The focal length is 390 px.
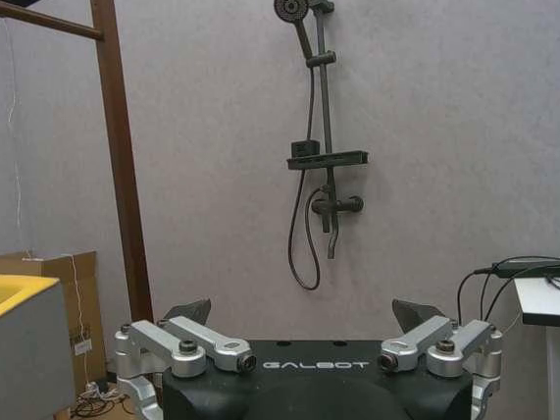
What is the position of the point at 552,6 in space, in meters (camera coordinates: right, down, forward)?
(0.783, -0.584, 1.096)

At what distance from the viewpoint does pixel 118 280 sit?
207.8cm

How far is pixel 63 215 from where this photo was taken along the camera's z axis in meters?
2.252

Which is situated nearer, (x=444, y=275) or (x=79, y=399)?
(x=444, y=275)

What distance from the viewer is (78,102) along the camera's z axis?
210.0 centimetres

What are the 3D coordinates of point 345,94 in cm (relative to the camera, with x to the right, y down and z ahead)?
(24.0, -42.0, 140.2)

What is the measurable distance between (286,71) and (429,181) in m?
0.686

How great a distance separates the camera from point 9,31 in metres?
2.349

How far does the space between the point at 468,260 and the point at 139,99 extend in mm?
1615

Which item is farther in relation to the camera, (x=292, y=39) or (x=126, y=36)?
(x=126, y=36)

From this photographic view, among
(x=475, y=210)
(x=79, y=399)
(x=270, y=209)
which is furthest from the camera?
(x=79, y=399)

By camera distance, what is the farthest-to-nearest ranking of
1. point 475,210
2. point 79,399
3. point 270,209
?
point 79,399 > point 270,209 > point 475,210

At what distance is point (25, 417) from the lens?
4.657 ft

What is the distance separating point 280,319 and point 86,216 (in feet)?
4.227

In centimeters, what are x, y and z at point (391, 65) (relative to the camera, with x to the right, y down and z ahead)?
(38.5, -49.7, 131.8)

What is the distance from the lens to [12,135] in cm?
236.8

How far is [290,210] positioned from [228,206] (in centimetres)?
30.8

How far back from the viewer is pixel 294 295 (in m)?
1.571

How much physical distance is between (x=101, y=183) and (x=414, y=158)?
1613 mm

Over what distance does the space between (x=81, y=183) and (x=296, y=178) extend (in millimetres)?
1333

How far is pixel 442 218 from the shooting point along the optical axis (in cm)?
128.0

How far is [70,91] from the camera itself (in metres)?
2.128
